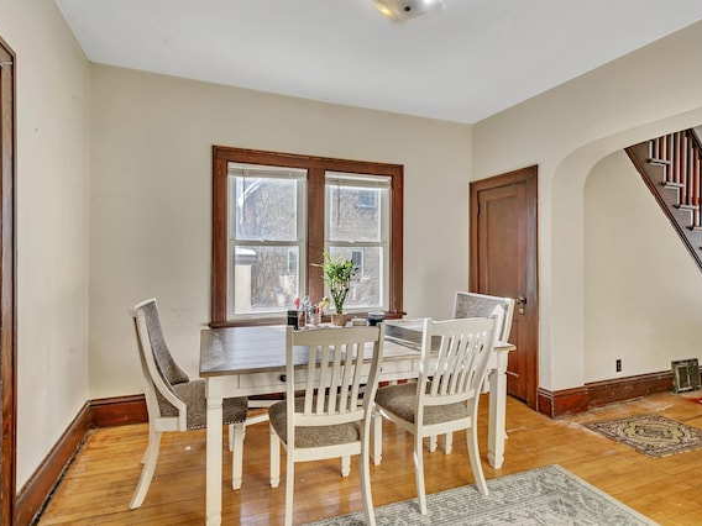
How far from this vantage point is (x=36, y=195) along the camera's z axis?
1.96m

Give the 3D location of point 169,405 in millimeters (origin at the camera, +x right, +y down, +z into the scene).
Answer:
(-941, 741, 2031)

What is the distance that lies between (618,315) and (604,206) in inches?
39.8

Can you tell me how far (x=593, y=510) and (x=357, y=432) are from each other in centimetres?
127

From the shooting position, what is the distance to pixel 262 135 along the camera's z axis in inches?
132

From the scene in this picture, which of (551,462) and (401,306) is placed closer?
(551,462)

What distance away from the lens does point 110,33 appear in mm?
2478

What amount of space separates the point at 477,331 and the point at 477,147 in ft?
8.78

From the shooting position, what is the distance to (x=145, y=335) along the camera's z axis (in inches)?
75.0

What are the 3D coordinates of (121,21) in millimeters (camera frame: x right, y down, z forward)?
(-1383, -1455, 2349)

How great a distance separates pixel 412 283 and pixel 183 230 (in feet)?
7.02

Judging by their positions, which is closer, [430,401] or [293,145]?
[430,401]

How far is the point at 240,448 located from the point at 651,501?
2.20m

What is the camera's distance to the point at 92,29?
2418 millimetres

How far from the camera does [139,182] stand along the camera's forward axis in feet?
9.80

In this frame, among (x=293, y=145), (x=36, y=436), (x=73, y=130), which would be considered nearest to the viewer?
(x=36, y=436)

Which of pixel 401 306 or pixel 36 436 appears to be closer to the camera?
pixel 36 436

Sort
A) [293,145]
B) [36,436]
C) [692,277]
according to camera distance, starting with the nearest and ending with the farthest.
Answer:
1. [36,436]
2. [293,145]
3. [692,277]

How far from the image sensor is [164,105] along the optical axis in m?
3.05

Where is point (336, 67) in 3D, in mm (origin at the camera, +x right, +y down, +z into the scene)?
(-107, -1434, 2906)

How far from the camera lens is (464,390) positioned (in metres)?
2.20

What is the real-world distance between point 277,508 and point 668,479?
7.32 ft

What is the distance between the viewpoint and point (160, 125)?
3040 mm
